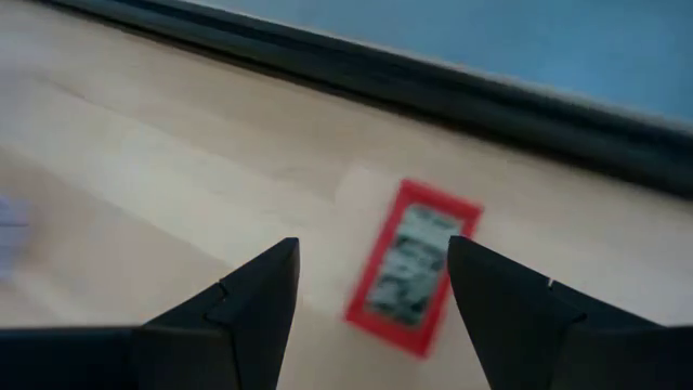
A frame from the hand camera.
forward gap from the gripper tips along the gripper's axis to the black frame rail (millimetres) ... 71
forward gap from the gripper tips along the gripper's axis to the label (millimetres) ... 29
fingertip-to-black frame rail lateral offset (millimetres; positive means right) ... 40
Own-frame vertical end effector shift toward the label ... down
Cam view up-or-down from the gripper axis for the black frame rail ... up
